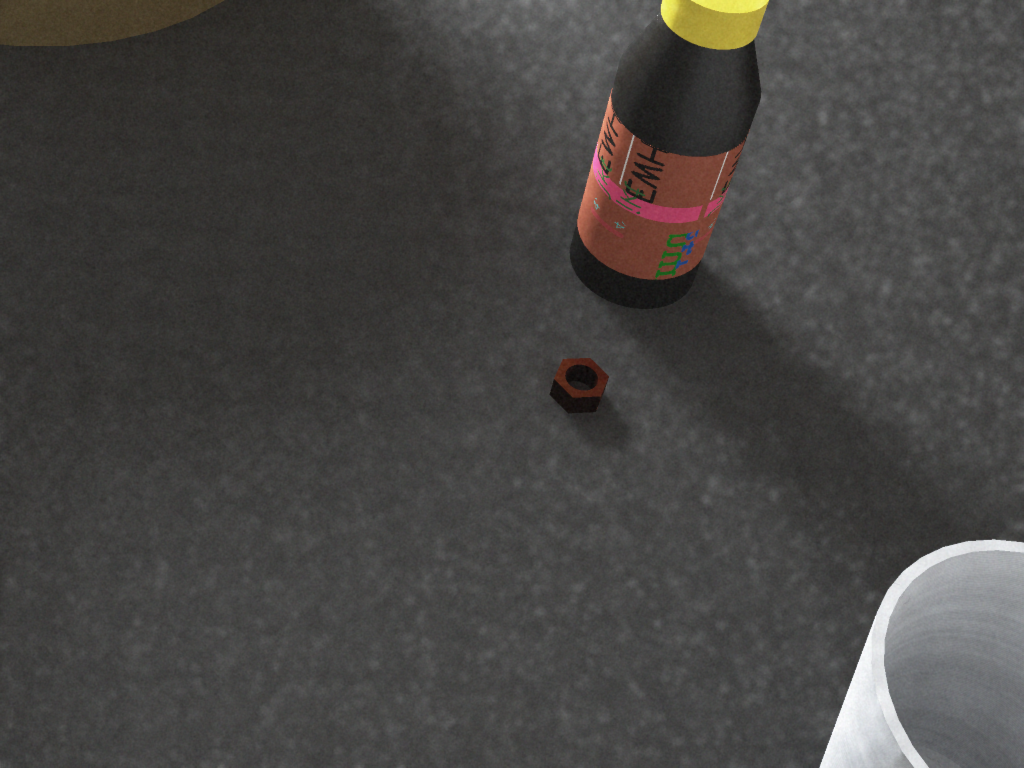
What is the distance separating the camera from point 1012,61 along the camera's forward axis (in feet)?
2.07

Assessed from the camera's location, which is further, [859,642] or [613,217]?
[613,217]

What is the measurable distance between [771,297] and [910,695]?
0.558 feet

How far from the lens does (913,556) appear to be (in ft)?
1.48

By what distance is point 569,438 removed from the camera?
18.11 inches

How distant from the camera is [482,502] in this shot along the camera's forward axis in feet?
1.44

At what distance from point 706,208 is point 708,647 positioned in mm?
142

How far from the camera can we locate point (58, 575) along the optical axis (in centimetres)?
40.1

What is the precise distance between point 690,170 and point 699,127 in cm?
1.7

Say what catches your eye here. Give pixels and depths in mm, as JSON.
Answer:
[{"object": "bottle", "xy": [668, 151], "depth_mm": 446}]

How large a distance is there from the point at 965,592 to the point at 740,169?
23.8cm

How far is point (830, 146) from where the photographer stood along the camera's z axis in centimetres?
57.4

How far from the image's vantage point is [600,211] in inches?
18.86

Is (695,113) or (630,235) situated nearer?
(695,113)

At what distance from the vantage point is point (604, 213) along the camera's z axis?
1.567 ft

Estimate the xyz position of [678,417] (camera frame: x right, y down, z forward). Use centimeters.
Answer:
(5.4, 1.1, 47.3)

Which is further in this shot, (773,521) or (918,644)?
(773,521)

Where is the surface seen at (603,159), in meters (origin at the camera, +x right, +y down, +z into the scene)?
(0.030, -0.073, 0.468)
